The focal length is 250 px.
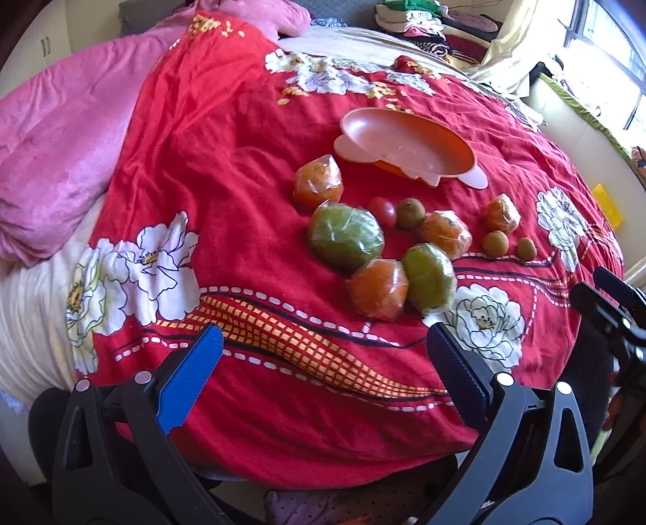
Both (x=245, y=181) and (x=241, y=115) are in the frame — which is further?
(x=241, y=115)

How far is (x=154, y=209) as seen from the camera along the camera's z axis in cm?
19.4

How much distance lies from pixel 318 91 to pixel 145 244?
0.314 meters

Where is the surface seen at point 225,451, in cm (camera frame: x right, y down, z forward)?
(-6.1, 12.1, 11.2)

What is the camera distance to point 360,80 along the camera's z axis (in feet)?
1.222

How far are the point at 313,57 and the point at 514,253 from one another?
576 millimetres

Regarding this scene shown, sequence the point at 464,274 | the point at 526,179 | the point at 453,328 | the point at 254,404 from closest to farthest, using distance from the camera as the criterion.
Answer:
the point at 254,404, the point at 453,328, the point at 464,274, the point at 526,179

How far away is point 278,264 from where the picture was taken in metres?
0.164

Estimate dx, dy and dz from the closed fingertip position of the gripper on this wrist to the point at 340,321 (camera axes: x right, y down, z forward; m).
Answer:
(0.011, 0.004, 0.019)

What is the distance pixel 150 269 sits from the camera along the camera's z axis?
0.515ft

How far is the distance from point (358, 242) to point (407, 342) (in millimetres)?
73

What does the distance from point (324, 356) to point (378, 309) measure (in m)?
0.043

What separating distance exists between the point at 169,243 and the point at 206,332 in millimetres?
109

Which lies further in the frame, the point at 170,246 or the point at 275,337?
the point at 170,246

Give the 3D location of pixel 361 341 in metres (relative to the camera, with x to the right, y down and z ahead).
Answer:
(0.023, 0.050, 0.142)

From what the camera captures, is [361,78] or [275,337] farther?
[361,78]

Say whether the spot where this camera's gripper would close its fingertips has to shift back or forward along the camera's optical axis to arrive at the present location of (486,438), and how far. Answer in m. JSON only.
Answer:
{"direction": "back", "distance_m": 0.091}

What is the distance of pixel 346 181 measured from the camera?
0.219 meters

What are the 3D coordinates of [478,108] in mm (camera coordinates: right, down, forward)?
(341, -329, 389)

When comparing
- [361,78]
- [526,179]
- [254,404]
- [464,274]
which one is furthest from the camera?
[361,78]

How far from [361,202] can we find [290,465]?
21.1 centimetres

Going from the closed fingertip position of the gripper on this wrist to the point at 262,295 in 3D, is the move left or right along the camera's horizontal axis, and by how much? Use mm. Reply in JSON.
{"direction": "left", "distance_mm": 37}

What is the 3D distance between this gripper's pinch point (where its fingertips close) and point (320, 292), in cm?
3.1

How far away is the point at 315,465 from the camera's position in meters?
0.122

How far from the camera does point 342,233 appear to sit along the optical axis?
0.530ft

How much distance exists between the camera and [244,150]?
24.1cm

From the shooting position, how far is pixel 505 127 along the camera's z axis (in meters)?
0.331
